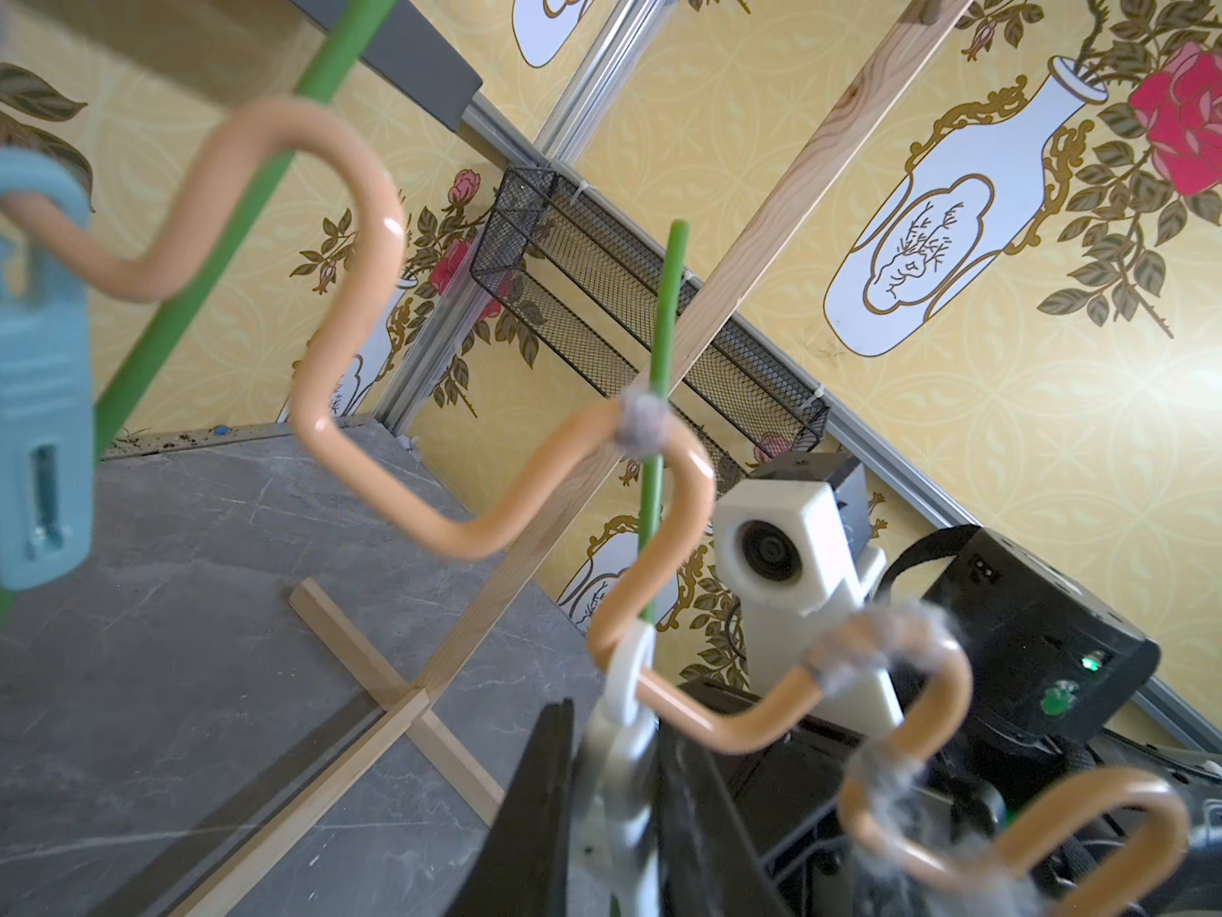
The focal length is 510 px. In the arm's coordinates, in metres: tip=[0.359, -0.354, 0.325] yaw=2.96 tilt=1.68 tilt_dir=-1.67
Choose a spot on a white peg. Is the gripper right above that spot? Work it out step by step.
White peg: pixel (617, 803)
Spot straight below the gripper: (606, 733)
Gap right in the picture ≈ -0.001 m
Gap up in the picture ≈ -0.016 m
Picture right, in the arm's axes = (cos(yaw), sin(yaw)) = (cos(2.96), sin(2.96)) = (-0.984, 0.181)
Picture up, in the arm's axes = (-sin(yaw), cos(yaw)) = (-0.181, -0.984)
Move = gap right · picture right + gap up · picture up = -0.001 · (-0.984, 0.181) + (-0.016) · (-0.181, -0.984) = (0.004, 0.016) m
Target = tip + move = (0.359, -0.354) + (0.004, 0.016) = (0.363, -0.338) m
Length of the move = √(0.004² + 0.016²) = 0.016 m
Lined up (within 0.02 m)? 0.016 < 0.02, so yes
